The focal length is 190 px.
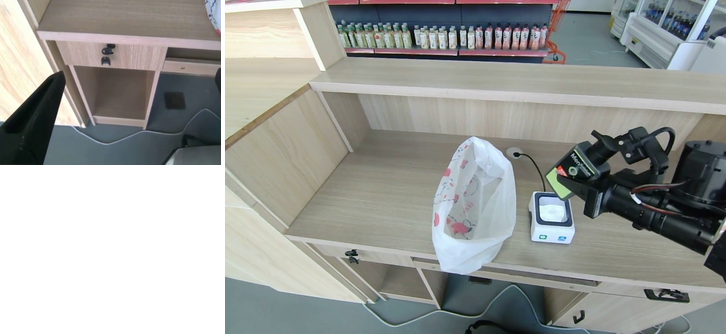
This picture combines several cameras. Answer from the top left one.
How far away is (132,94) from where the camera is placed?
3.376ft

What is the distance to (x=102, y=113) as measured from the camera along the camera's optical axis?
0.982 metres

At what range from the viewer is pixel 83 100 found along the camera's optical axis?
2.704 ft

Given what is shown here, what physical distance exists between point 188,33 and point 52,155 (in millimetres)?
885

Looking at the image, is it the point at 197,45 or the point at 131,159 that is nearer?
the point at 197,45

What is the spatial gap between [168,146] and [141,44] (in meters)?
0.718

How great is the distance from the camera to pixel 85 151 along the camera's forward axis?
1009 mm

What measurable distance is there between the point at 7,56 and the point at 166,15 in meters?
0.451

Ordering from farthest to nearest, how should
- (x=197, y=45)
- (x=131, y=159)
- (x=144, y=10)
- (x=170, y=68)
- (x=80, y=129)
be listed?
(x=80, y=129) → (x=131, y=159) → (x=170, y=68) → (x=144, y=10) → (x=197, y=45)

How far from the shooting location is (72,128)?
108.1 centimetres

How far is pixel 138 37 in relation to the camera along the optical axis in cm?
45.1

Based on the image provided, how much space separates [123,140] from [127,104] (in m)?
0.196

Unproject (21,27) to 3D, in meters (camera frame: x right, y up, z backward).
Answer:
(-0.210, 0.130, -0.470)

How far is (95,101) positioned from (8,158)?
0.947m

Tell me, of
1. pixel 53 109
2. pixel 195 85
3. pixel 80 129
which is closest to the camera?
pixel 53 109

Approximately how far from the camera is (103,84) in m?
1.069

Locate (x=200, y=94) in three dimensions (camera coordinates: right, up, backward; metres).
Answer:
(0.537, -0.072, -1.145)

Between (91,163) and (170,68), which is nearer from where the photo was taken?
(170,68)

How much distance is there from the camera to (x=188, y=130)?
1033mm

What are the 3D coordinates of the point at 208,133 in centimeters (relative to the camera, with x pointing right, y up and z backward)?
(52.6, -27.5, -101.4)

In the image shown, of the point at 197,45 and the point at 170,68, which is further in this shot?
the point at 170,68

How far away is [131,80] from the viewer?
1.078 m

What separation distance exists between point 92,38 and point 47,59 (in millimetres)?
170
